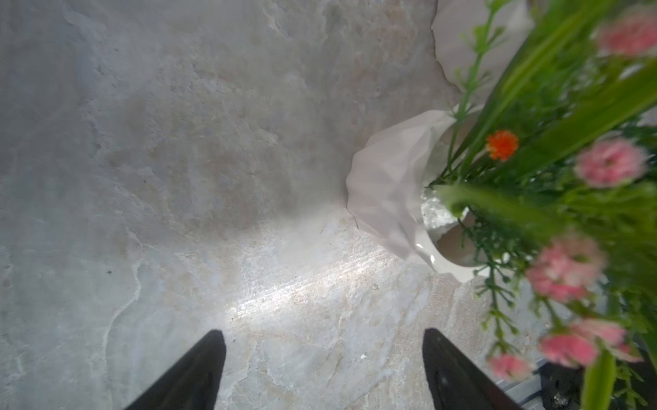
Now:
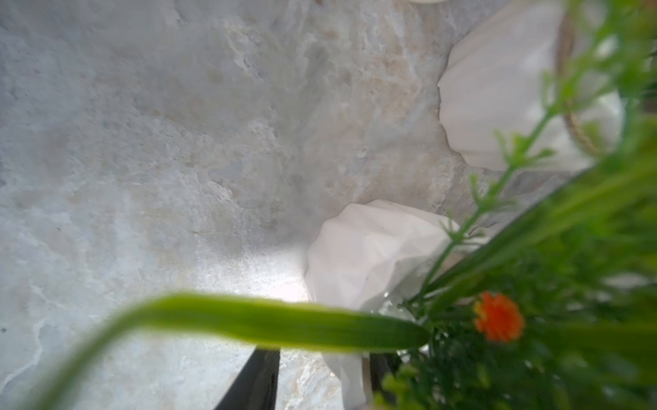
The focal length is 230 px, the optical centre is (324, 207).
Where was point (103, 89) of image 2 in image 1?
[168, 59]
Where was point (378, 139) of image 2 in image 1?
[389, 79]
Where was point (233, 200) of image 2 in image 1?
[279, 143]
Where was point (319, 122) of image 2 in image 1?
[340, 70]
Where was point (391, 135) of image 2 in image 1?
[399, 75]
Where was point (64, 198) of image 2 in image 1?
[147, 154]
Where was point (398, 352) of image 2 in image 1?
moved
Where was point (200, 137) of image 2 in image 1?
[248, 92]
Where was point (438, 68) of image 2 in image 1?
[430, 14]
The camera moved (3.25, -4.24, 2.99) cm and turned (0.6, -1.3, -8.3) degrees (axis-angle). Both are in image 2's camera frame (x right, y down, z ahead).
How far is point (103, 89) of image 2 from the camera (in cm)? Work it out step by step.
In image 1: (168, 59)
Lens distortion: small, but non-square pixels can throw off triangulation
Estimated depth ≈ 11.8 cm
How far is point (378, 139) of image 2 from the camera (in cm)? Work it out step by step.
In image 1: (389, 79)
Lens distortion: small, but non-square pixels can throw off triangulation
Estimated depth ≈ 15.1 cm
